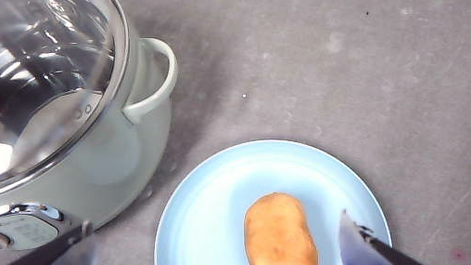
**Someone meant to say 'the left one' of the lid at pixel (19,60) and the steamer at pixel (139,136), as the camera sees them, but said 'the right one' by mistake. Which did they intend, the lid at pixel (19,60) or the steamer at pixel (139,136)?**
the lid

**If the robot collected items in top-down order as shown in the photo, which of the lid at pixel (19,60) or the steamer at pixel (139,136) would be collected later?**
the steamer

**If the wrist camera were aimed at the steamer at pixel (139,136), which way should it pan to aim at the lid at pixel (19,60), right or left?**
left

